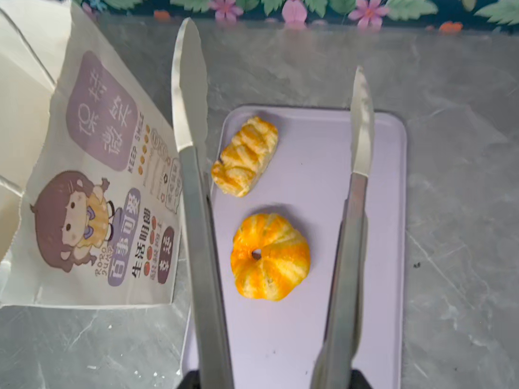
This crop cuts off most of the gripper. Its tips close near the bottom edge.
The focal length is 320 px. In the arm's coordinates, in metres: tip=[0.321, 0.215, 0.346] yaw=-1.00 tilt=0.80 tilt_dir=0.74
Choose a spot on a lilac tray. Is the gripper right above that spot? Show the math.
Lilac tray: pixel (302, 185)
Going straight down, the gripper lands at: (268, 385)
Error right in the image ≈ -0.005 m (as if seen from straight overhead; perspective puts the point's pixel right of the landing spot)
Error up in the image ≈ 0.185 m
Image right, in the arm's axes = (cos(yaw), sin(yaw)) = (cos(-1.00), sin(-1.00)) = (0.540, -0.841)
Image up, in the arm's axes = (-sin(yaw), cos(yaw)) = (0.841, 0.540)
Move = error right × image right + error up × image up = -0.005 × (0.540, -0.841) + 0.185 × (0.841, 0.540) = (0.153, 0.104) m
Goal = tip + move = (0.321, 0.215) + (0.153, 0.104) = (0.474, 0.319) m
Distance to move = √(0.153² + 0.104²) = 0.185 m
Lined up (within 0.02 m)? 0.185 ≥ 0.02, so no
